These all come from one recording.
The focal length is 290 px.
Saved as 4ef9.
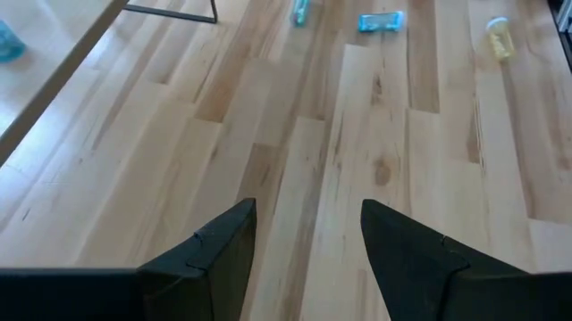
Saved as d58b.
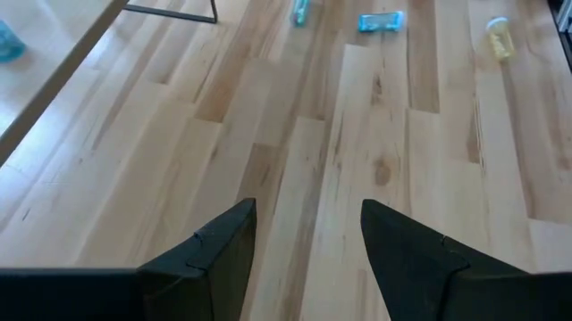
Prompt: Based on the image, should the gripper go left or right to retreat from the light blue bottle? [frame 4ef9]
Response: left

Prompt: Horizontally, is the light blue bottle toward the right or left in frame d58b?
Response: right

